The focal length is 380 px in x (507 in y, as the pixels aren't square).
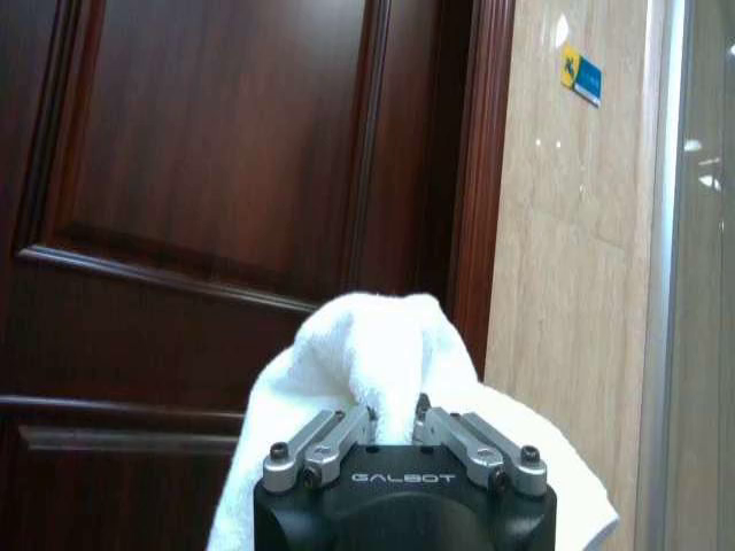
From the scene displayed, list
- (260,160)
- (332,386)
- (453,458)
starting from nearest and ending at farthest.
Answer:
(453,458), (332,386), (260,160)

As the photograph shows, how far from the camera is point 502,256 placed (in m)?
0.654

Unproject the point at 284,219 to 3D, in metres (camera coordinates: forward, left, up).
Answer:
(0.593, 0.135, 0.073)

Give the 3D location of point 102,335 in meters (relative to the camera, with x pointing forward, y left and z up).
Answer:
(0.491, 0.351, -0.053)

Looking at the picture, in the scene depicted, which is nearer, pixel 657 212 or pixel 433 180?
pixel 433 180

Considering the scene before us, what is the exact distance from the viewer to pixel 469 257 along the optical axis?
607 millimetres

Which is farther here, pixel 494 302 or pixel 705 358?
pixel 705 358

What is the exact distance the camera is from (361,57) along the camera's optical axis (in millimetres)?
651

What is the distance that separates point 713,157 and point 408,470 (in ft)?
3.467

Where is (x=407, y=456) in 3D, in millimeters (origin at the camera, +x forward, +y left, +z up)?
(136, -14, -48)

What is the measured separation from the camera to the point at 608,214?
784 mm

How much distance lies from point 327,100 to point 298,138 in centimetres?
7.4

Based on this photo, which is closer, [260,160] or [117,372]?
[117,372]

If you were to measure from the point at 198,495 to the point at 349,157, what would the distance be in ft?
1.493

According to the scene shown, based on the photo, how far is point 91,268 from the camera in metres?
0.486

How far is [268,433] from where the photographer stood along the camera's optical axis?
18.9cm

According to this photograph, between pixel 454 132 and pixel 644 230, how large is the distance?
51.4cm

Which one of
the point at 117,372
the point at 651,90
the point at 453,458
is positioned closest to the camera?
the point at 453,458

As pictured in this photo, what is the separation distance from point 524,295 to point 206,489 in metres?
0.570

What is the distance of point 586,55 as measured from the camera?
2.544 ft

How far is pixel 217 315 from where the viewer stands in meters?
0.550

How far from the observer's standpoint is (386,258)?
66.7 cm

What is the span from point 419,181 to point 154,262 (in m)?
0.447
